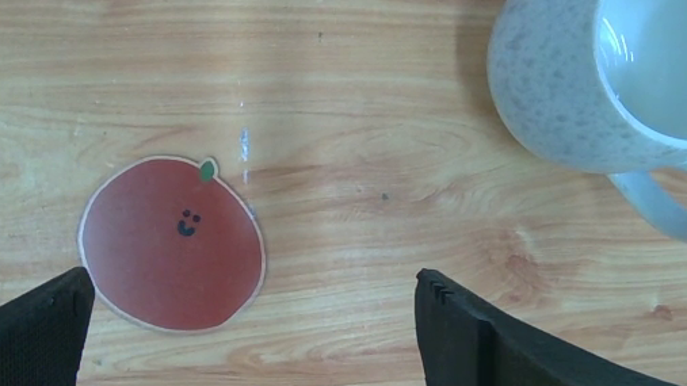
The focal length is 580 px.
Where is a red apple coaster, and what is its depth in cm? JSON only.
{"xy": [174, 255], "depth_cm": 27.7}
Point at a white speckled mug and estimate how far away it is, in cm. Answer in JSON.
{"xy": [648, 38], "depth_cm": 26.1}
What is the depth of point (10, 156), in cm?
26.6
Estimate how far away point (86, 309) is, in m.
0.142
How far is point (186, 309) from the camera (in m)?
0.280
